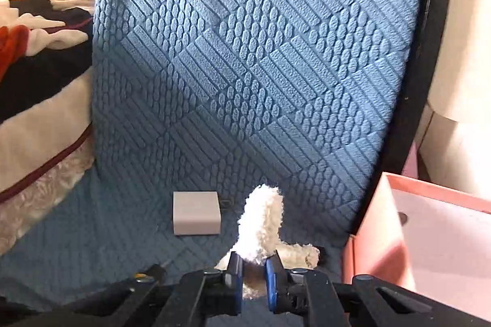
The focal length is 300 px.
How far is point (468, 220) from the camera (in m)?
0.26
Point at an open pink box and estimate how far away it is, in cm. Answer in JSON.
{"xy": [460, 243], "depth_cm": 28.0}
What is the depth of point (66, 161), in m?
0.33
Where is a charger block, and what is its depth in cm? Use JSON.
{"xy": [197, 212], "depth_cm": 32.1}
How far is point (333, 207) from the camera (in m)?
0.33
